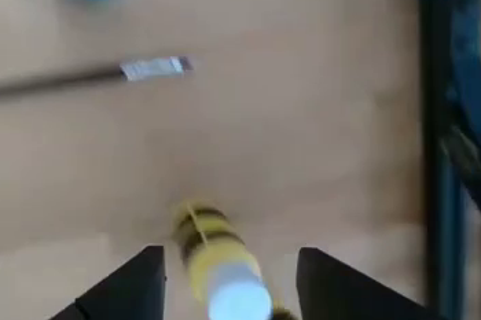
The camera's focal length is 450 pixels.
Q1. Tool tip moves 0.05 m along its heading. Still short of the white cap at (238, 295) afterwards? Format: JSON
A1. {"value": true}

